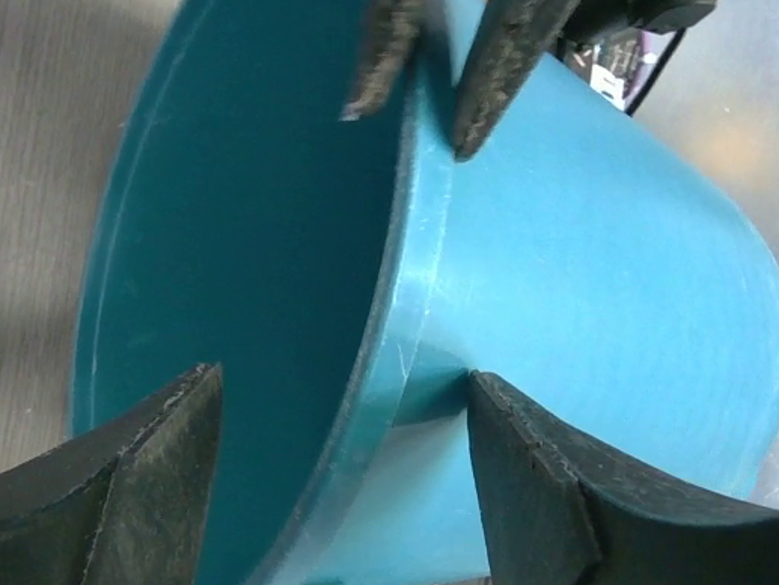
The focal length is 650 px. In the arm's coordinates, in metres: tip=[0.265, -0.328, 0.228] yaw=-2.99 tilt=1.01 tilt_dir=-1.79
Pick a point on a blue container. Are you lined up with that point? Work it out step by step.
Blue container: at (318, 258)
Where the gripper would land if lowered vertically: (341, 378)
Gap right in the image ≈ 0.041 m (measured parallel to the ground, though from here the point appears left of the landing spot)
Gap up in the image ≈ 0.038 m
Image right, in the arm's axes = (cos(yaw), sin(yaw)) = (cos(-2.99), sin(-2.99)) = (-0.989, -0.151)
Image up, in the arm's axes = (-sin(yaw), cos(yaw)) = (0.151, -0.989)
Move = gap right · image right + gap up · image up = 0.041 · (-0.989, -0.151) + 0.038 · (0.151, -0.989) = (-0.035, -0.044) m
New position = tip + move = (0.265, -0.328) + (-0.035, -0.044) = (0.230, -0.372) m
Length of the move = √((-0.035)² + (-0.044)²) = 0.056 m
Lined up (within 0.02 m)? 0.056 ≥ 0.02, so no
